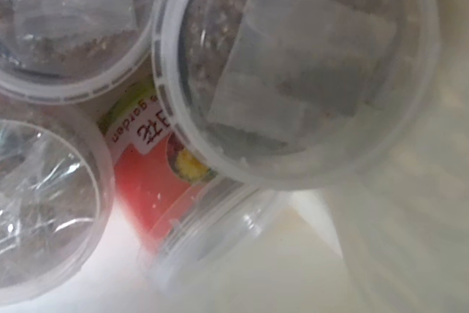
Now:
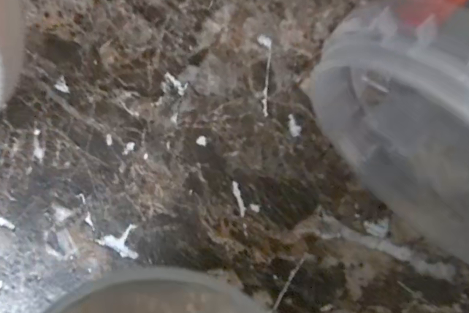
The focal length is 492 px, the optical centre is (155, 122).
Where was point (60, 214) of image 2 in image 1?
out of view
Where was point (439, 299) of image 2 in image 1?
out of view
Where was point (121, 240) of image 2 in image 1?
out of view
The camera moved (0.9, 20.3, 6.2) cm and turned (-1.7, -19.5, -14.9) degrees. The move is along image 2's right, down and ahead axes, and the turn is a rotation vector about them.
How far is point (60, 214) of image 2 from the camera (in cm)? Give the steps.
Match in image 1: out of view, so can't triangulate
Estimated depth ≈ 16.7 cm
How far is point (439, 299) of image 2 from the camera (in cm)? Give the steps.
Match in image 1: out of view, so can't triangulate
Estimated depth ≈ 14.5 cm
